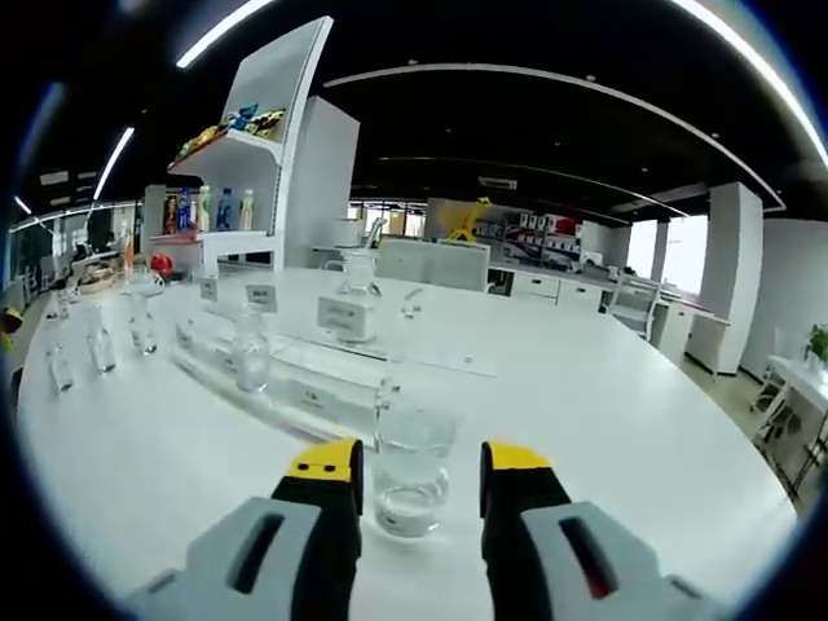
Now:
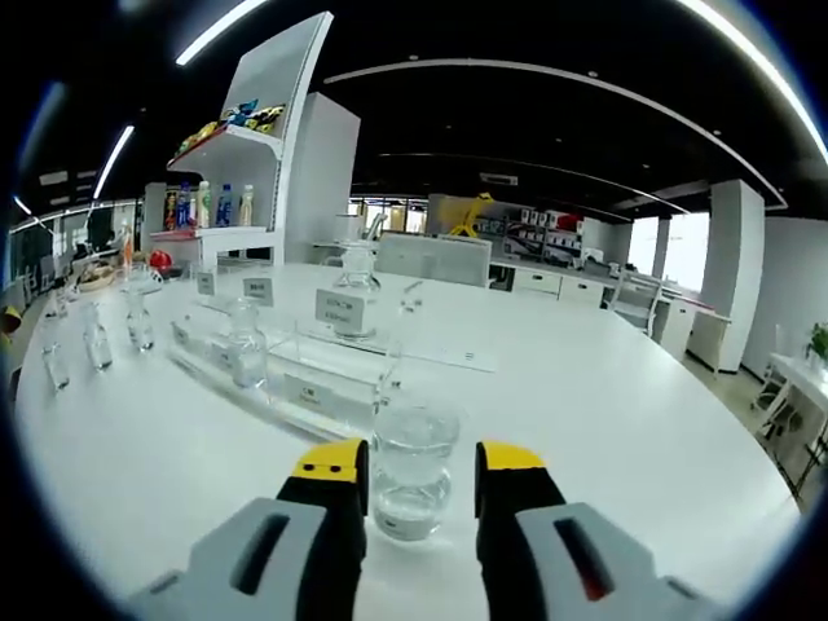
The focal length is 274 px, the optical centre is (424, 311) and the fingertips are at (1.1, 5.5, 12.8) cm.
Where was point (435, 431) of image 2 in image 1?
[434, 433]
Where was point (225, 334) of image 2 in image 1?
[229, 339]
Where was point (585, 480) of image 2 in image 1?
[586, 480]
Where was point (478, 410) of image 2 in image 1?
[477, 413]
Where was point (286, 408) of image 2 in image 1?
[289, 411]
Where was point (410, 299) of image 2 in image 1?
[410, 306]
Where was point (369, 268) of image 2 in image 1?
[370, 276]
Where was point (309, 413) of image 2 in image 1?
[313, 417]
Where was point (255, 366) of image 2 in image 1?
[259, 371]
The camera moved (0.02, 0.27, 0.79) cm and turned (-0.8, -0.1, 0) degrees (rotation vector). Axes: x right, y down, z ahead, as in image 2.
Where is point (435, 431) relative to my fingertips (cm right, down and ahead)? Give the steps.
In image 1: (434, 433)
Lens distortion: small
Without the rotation = (434, 433) rotated by (0.8, 0.1, 0) degrees = (434, 428)
Parallax in y = 428 - 431 = -3 px, too small to triangulate
Estimated depth ≈ 9.9 cm
Right of the camera ≈ 0.4 cm
Down from the camera ≈ 4.7 cm
Offset = (right, down, depth) - fingertips = (0.4, 4.7, 9.9) - (1.1, 5.5, 12.8) = (-0.7, -0.8, -2.9) cm
Is that point where the fingertips would close? maybe
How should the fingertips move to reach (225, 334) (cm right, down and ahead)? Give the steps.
In image 1: (229, 339)
Lens distortion: too large to triangulate
Estimated depth ≈ 24.0 cm
Right of the camera ≈ -21.7 cm
Down from the camera ≈ 2.5 cm
Offset = (right, down, depth) - fingertips = (-21.7, 2.5, 24.0) - (1.1, 5.5, 12.8) = (-22.8, -3.0, 11.2) cm
Is that point where the fingertips would close? no
